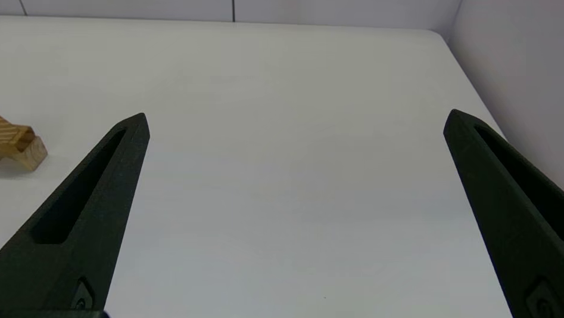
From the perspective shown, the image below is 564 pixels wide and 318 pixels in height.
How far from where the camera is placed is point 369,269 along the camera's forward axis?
337 millimetres

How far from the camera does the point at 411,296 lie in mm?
322

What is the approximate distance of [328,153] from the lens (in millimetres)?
439

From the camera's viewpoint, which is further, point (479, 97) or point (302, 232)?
point (479, 97)

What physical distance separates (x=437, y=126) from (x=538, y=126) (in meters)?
0.110

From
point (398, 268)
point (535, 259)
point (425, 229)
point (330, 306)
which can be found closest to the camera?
point (535, 259)

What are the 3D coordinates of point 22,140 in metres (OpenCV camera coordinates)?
(-0.261, -0.018, 0.369)

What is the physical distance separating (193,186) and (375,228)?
0.602ft

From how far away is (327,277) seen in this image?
1.084 feet

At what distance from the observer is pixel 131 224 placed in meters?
0.355

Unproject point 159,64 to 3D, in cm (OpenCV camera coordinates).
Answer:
(-18.6, -14.4, 56.7)

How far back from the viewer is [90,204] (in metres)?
0.082

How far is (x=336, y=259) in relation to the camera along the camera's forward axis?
1.125ft

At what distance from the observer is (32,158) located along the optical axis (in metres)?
0.387

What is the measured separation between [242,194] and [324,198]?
83mm

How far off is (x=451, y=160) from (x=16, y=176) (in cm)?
47.3

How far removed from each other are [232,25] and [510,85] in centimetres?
43.9

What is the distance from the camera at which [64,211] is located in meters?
0.083

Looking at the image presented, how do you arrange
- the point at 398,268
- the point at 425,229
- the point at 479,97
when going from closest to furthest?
the point at 398,268
the point at 425,229
the point at 479,97

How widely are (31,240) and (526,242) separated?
10.3 cm

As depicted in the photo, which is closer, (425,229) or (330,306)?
(330,306)

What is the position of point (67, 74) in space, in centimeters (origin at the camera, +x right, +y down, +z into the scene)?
(-31.4, -12.3, 53.5)

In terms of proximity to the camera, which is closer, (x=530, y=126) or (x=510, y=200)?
(x=510, y=200)
